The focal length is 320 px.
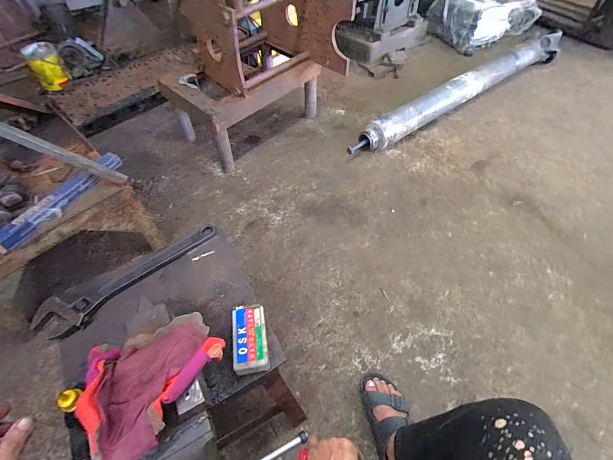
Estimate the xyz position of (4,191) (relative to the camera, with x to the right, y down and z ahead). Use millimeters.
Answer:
(-666, -84, 696)

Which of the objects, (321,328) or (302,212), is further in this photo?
(302,212)

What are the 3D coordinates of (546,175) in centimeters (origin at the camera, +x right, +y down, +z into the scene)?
(100.8, -22.8, 132.1)

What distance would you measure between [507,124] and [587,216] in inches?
24.24

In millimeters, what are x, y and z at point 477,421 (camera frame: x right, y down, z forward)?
(227, 254, 417)

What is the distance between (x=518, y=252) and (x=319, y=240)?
2.318 ft

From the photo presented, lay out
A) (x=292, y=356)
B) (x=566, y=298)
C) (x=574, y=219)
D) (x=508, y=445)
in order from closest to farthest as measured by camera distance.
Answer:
(x=508, y=445) → (x=292, y=356) → (x=566, y=298) → (x=574, y=219)

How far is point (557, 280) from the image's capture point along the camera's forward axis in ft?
3.44

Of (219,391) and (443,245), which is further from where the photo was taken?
(443,245)

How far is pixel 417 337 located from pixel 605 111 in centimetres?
164.7

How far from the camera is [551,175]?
1.32 meters

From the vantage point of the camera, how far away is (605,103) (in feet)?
5.37

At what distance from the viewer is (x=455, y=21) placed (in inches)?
76.95

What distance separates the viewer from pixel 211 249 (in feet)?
2.28

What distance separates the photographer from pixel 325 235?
3.829 feet

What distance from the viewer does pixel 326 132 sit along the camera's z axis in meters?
1.56

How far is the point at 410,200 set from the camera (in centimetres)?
127.8

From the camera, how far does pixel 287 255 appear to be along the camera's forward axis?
1.11m

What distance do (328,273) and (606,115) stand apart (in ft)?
5.57

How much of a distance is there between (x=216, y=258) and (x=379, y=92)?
1.48 meters

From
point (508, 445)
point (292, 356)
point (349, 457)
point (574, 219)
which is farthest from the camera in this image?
point (574, 219)

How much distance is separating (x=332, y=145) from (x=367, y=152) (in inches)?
6.78
